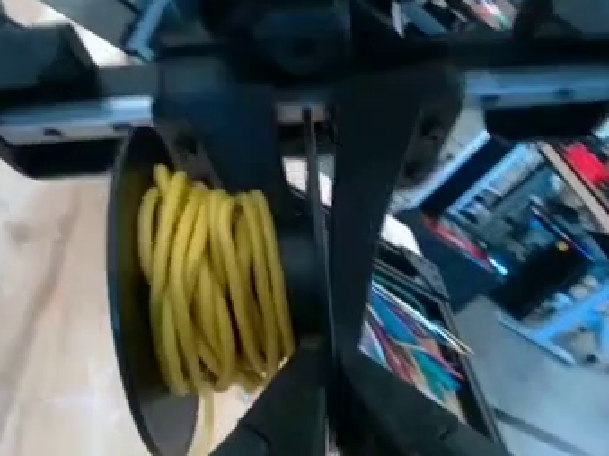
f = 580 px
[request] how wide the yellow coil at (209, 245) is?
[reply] ~0.029 m
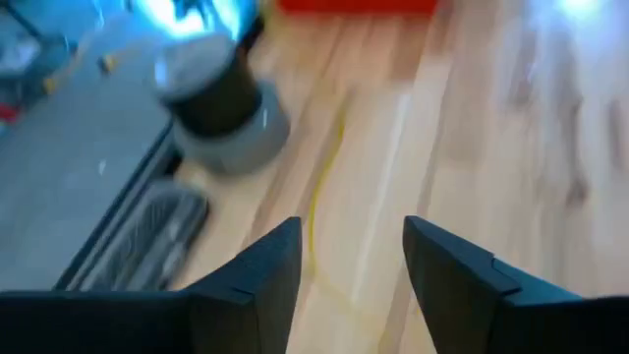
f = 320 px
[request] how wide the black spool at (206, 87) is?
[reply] ~0.093 m
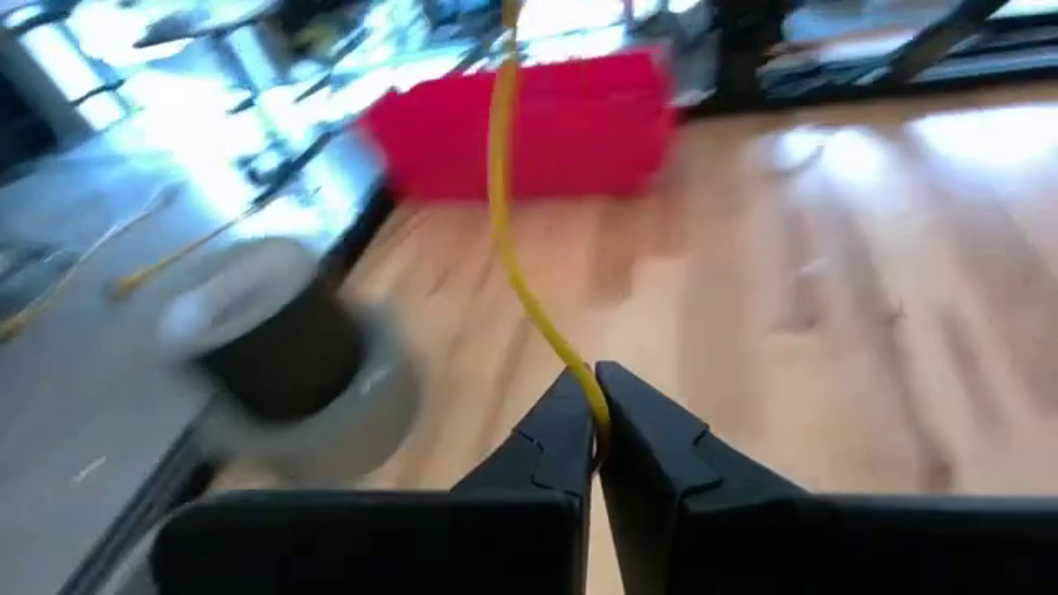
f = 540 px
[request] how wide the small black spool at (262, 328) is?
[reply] ~0.081 m
